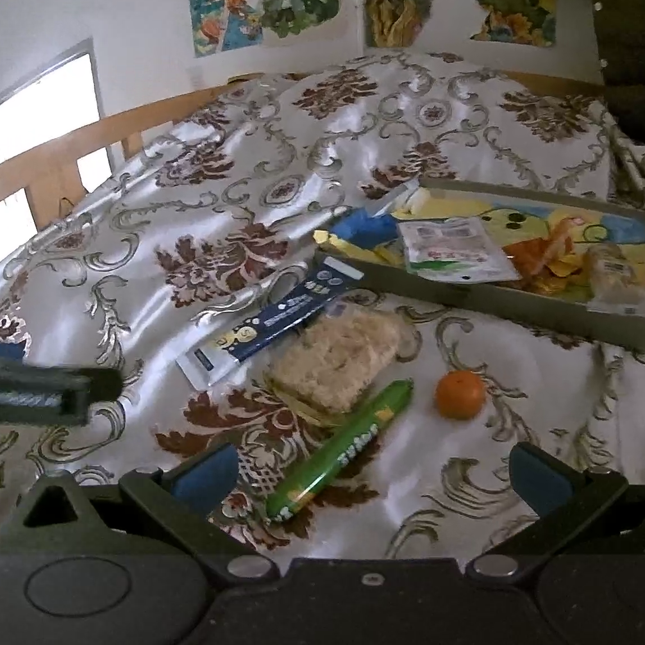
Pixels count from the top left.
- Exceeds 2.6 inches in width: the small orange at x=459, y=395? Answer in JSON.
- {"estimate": false}
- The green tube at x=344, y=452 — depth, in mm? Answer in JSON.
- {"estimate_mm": 261}
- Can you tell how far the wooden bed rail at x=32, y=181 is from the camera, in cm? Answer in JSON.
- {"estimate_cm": 46}
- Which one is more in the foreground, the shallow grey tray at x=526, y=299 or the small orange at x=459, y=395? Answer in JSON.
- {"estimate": "small orange"}
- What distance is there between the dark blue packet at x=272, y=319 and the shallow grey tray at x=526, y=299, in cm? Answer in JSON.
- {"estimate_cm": 21}
